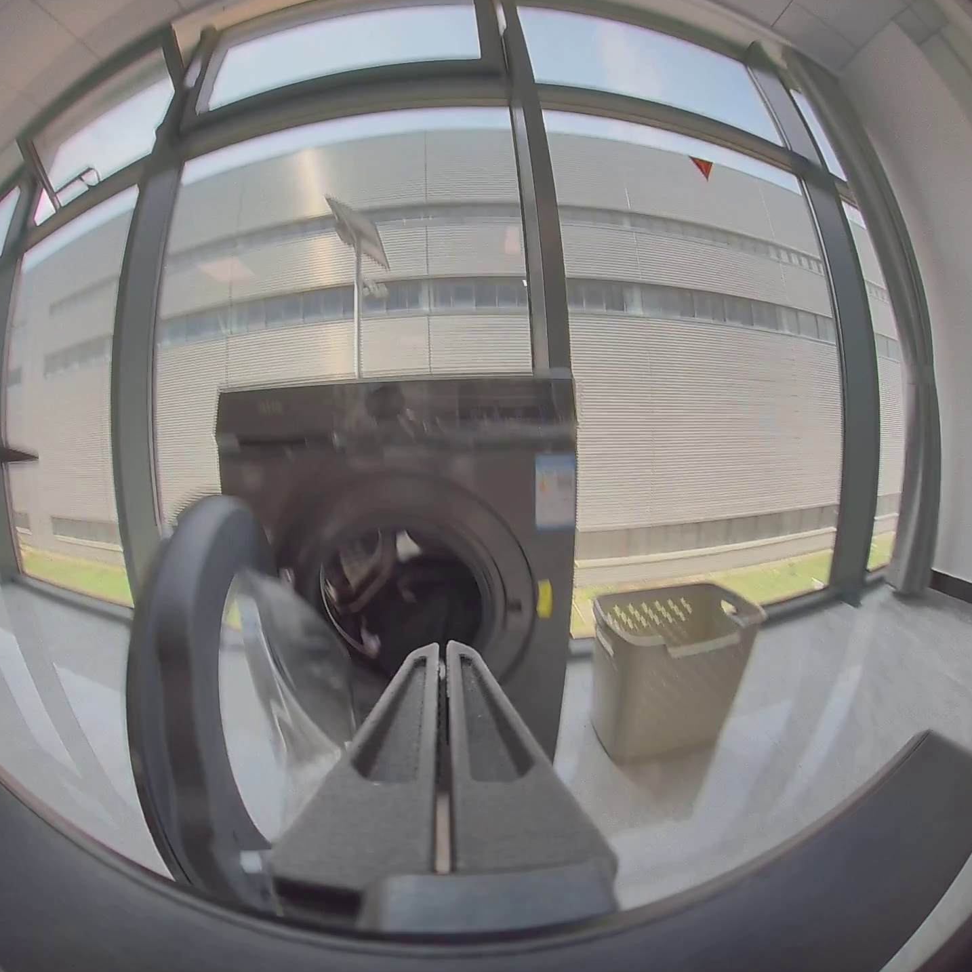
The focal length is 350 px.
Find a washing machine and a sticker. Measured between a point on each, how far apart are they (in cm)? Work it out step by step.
Washing machine: at (415, 508), depth ≈ 53.2 cm
Sticker: at (555, 471), depth ≈ 52.5 cm
Gap in the image plane ≈ 22.1 cm
Depth gap = 53.2 - 52.5 = 0.7 cm
Distance = √(gap in the image plane² + depth gap²) = √(22.1² + 0.7²) = 22.1 cm
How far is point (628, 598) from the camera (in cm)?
80.9
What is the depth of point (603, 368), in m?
1.004
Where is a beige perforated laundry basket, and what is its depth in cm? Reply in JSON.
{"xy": [650, 692], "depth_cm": 58.0}
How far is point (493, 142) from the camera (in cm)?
101.9
